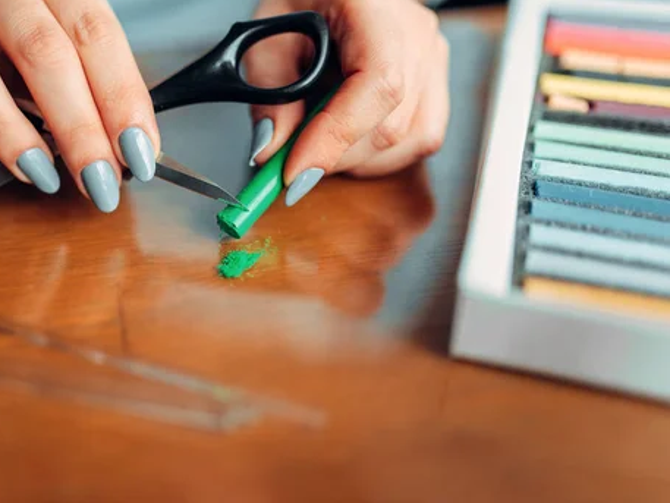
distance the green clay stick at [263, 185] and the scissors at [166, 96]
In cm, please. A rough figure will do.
4
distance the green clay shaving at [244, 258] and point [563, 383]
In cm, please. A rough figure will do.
9
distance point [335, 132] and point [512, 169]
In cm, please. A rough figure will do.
5
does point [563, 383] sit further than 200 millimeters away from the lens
yep
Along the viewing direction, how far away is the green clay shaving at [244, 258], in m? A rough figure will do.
0.35
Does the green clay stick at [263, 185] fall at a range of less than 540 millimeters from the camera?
yep
